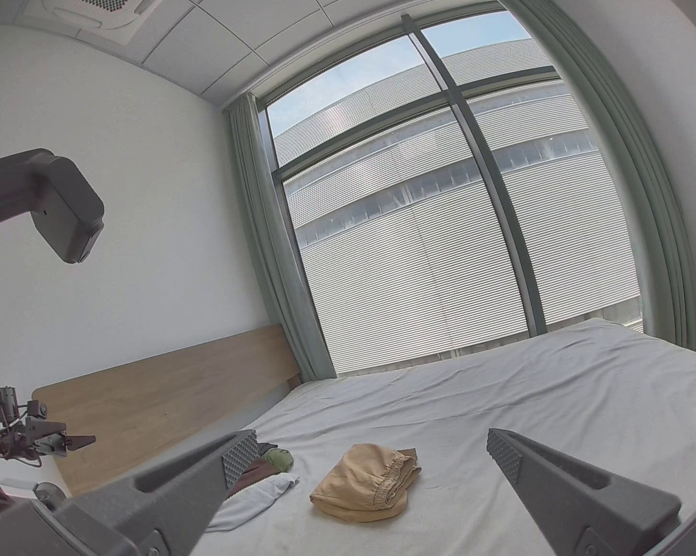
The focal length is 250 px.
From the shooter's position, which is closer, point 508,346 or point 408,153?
point 508,346

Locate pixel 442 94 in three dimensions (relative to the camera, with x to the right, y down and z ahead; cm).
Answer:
(61.4, -128.6, 144.9)

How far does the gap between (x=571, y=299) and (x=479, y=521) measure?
1.353 m

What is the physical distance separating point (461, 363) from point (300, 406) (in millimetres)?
897

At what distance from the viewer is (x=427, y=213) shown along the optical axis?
1543 millimetres

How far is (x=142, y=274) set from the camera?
1.067 metres

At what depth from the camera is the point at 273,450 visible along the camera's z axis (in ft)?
2.378

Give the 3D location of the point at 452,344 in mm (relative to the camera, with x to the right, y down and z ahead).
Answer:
(657, 416, 1447)

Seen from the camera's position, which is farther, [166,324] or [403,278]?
[403,278]

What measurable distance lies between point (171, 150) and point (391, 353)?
2.032 m

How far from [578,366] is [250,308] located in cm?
184.5

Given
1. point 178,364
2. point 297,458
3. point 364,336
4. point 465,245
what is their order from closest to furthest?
point 297,458
point 178,364
point 465,245
point 364,336

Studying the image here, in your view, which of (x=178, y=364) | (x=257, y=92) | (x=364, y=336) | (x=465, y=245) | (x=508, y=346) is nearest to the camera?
(x=178, y=364)

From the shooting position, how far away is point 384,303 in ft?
5.348

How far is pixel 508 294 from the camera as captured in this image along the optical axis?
1329 millimetres

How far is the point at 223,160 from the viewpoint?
185.6cm

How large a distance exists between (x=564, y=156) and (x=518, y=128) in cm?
32.8

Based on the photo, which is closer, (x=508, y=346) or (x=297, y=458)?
(x=297, y=458)

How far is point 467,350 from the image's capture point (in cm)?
140.9

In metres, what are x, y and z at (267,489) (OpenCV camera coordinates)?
(-0.240, 0.579, 0.531)

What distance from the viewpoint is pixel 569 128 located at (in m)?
1.077

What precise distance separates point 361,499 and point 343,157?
6.380 feet

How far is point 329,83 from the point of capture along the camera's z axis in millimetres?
1836
